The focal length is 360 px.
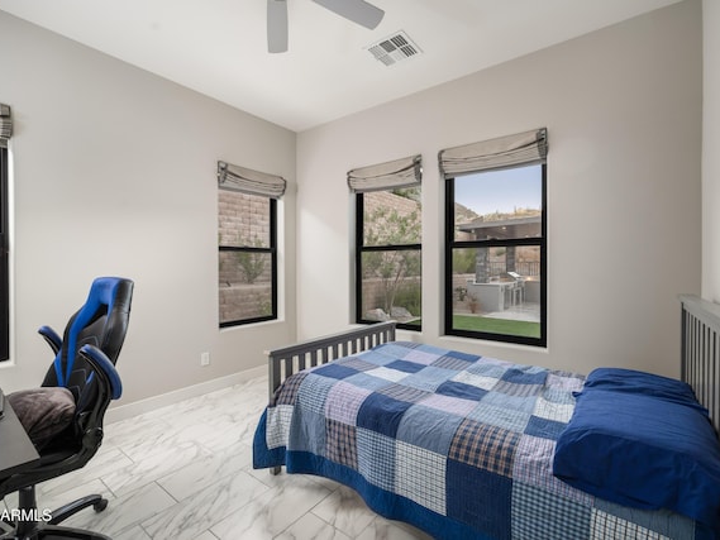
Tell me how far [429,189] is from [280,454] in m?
2.36

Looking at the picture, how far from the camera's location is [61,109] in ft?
8.18

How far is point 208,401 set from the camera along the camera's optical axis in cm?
314

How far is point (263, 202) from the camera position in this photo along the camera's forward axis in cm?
400

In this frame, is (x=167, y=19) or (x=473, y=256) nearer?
(x=167, y=19)

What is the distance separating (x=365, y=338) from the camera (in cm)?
278

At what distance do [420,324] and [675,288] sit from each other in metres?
1.85

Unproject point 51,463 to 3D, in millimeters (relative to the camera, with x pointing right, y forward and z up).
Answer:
(-1151, 1351, -723)

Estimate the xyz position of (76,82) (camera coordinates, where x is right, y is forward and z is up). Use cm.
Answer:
(-200, 256, 133)

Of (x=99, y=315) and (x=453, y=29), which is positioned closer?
(x=99, y=315)

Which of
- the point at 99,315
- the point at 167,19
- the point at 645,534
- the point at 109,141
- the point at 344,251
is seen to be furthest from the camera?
the point at 344,251

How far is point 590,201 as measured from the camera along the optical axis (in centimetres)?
242

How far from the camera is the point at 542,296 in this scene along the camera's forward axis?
273cm

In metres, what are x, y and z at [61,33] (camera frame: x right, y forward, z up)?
(-2.04, 2.48, 1.62)

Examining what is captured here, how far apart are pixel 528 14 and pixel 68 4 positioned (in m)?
2.83

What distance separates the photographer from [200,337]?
3278mm

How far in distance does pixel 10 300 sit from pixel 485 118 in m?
3.58

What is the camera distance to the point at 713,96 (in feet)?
6.00

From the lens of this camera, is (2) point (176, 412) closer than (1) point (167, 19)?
No

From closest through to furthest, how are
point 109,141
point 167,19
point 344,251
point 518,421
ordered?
1. point 518,421
2. point 167,19
3. point 109,141
4. point 344,251

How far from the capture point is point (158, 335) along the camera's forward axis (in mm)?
2995

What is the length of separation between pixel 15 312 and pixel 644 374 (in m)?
3.66

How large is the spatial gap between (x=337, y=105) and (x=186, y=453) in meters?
3.16
